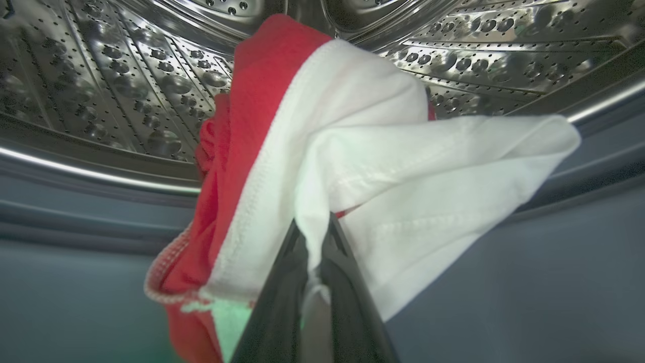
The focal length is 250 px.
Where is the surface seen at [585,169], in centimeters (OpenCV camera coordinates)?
(19.3, -1.7, 17.3)

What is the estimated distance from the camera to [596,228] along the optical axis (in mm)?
174

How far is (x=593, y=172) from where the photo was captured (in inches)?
6.81

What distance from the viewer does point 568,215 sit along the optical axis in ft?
0.61

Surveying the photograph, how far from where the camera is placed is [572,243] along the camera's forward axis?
0.18m

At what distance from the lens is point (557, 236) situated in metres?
0.19

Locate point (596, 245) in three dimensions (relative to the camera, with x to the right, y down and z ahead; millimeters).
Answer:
(203, 40, 172)

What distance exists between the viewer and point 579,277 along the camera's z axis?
0.18 m

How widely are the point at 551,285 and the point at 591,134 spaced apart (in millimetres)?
118

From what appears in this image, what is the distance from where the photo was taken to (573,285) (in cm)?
17.9

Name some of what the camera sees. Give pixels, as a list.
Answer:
- washing machine [125, 75]
- clothes [362, 151]

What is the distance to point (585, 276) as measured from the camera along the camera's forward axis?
0.574 feet
